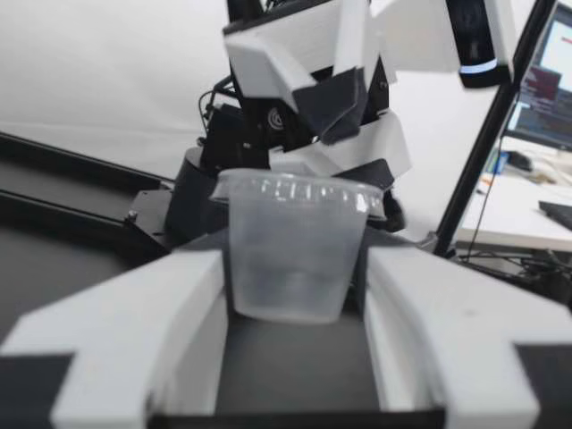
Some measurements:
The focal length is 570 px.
Give me the range from the camera to point [206, 193].
=> 51.0cm
Find the depth of point [149, 206].
=> 56.6cm
Please estimate how far point [79, 117] lies from point [206, 193].
=> 37.5cm
For this image, determine the depth of point [99, 135].
=> 80.5cm
distance point [45, 71] and point [99, 135]
=> 10.9cm
What's the range from the camera to point [79, 117]?
=> 78.9cm
Point [108, 138] — depth?
=> 80.9cm
